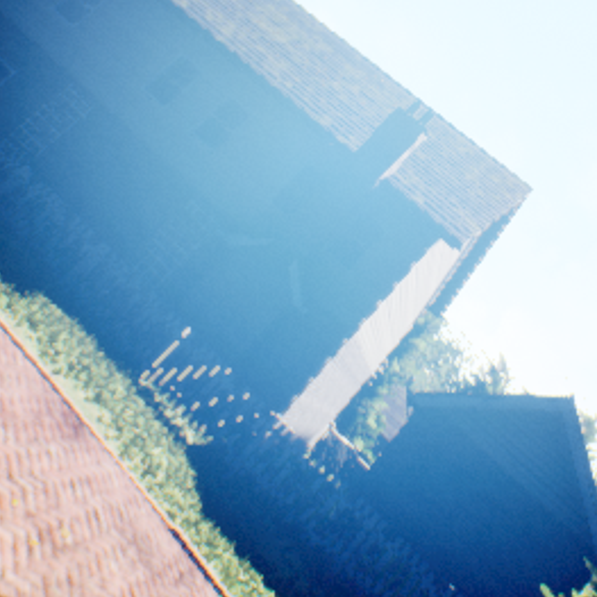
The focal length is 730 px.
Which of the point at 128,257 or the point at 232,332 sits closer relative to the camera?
the point at 232,332

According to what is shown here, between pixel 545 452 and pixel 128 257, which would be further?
pixel 128 257

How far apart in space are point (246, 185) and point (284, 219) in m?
1.45

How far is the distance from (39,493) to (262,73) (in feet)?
46.8

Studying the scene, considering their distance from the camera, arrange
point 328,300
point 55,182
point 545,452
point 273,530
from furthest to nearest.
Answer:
point 55,182 > point 328,300 > point 545,452 > point 273,530

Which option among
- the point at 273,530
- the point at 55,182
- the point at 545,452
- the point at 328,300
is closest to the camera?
the point at 273,530

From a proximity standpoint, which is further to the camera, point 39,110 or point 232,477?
point 39,110

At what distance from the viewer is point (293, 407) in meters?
19.2

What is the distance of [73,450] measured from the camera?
34.0ft

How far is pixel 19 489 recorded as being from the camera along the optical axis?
8.30 m

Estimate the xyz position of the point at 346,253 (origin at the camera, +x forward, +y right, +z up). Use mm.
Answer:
(19432, 1309, 1295)

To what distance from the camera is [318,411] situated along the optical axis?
23766mm

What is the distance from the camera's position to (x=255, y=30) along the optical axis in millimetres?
22319

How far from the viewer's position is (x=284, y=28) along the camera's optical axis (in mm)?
23758

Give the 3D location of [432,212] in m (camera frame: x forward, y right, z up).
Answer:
(18.86, 3.54, 2.31)

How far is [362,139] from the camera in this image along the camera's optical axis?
66.0 ft

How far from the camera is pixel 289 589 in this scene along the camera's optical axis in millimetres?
13714

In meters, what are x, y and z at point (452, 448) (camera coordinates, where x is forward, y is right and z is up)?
(17.86, 3.72, -3.35)

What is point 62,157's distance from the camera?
67.8 ft

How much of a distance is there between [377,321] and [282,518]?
6.31 meters

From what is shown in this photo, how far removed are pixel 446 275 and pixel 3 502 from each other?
20302 millimetres

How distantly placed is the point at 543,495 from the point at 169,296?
10.2 metres

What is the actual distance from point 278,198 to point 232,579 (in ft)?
34.5
